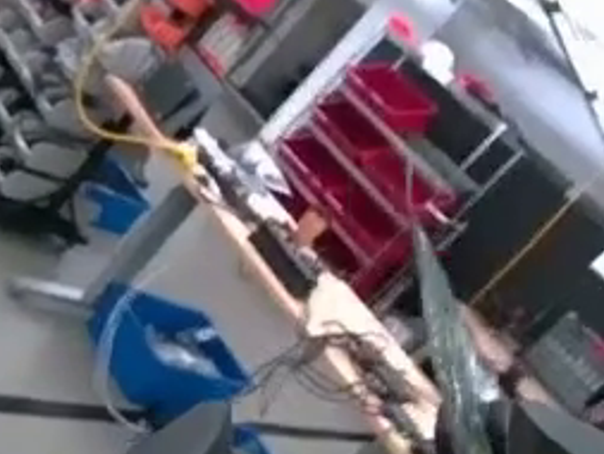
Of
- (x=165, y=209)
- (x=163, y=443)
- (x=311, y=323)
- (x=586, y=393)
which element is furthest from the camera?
(x=586, y=393)

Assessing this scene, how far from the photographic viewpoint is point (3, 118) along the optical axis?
2922 millimetres

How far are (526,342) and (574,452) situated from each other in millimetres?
4800

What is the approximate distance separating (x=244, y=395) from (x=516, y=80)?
3.21m

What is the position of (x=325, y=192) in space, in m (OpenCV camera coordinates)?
(0.156, -0.216, 5.090)

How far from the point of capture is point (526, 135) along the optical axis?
16.702 ft

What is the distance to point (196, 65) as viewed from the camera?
8.715 feet

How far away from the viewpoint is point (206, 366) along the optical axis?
2.91m

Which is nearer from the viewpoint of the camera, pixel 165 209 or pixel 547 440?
pixel 547 440

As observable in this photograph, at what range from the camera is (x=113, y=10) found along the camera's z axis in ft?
9.11

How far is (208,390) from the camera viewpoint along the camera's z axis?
2.76 metres

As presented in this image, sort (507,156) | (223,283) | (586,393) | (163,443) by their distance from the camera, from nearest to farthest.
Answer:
1. (163,443)
2. (223,283)
3. (586,393)
4. (507,156)

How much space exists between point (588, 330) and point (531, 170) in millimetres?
1103

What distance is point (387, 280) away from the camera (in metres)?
4.91

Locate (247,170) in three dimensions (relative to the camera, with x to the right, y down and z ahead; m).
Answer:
(-0.193, -0.193, 2.764)

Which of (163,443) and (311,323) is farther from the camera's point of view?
(311,323)

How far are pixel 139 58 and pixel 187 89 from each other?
29.0 centimetres

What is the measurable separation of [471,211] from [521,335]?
2.868 feet

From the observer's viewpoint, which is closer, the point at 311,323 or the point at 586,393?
the point at 311,323

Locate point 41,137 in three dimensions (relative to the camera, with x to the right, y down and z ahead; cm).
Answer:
(-94.3, -32.0, 284.8)

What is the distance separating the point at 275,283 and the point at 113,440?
805 mm

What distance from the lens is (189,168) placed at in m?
2.37

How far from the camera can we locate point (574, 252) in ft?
15.63
